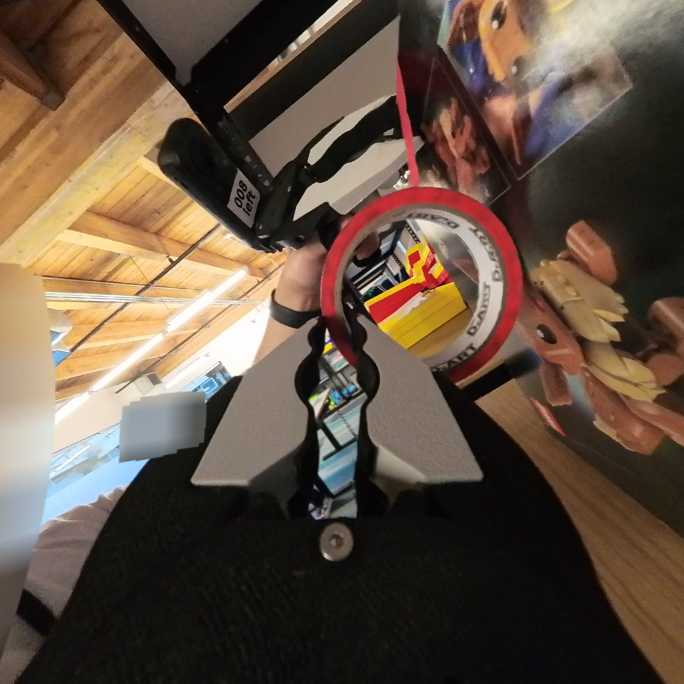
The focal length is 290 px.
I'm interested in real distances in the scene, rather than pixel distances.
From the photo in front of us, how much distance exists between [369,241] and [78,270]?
4.023m

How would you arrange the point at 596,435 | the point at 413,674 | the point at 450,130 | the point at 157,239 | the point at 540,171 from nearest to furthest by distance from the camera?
the point at 413,674 < the point at 540,171 < the point at 450,130 < the point at 596,435 < the point at 157,239

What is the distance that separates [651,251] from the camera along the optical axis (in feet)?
0.242

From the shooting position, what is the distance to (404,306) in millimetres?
1418

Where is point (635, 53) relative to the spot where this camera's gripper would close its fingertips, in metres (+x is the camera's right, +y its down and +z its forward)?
(0.057, -0.042, -0.099)

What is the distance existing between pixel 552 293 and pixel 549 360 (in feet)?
0.206

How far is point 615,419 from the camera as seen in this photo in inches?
5.61

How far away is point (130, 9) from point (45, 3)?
211.0cm

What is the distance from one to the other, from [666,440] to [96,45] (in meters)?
2.496

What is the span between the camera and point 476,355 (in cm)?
14.2

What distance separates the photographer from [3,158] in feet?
5.163

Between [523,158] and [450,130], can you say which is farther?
[450,130]

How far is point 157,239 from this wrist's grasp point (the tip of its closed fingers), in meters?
3.853

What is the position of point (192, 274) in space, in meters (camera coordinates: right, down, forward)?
(-2.364, -1.076, 4.549)

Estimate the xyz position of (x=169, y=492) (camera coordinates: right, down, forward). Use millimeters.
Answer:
(-37, 32, 62)

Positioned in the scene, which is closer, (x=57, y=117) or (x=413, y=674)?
(x=413, y=674)

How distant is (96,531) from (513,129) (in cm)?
52.0

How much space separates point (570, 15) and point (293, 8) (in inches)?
19.15

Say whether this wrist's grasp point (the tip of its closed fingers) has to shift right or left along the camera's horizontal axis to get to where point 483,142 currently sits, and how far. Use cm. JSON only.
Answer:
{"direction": "right", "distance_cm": 5.6}

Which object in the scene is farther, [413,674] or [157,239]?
[157,239]

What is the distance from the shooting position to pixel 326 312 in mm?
140

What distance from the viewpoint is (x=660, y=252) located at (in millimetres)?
72

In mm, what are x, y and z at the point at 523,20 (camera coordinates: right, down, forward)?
(44, -78, 69)

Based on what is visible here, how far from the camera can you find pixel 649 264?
0.076 metres

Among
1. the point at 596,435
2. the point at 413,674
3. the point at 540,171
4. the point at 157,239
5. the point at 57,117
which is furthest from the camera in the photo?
the point at 157,239

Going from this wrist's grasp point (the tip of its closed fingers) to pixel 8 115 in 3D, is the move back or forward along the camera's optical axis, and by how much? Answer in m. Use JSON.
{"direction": "forward", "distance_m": 1.383}

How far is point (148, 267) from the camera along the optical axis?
3.689 metres
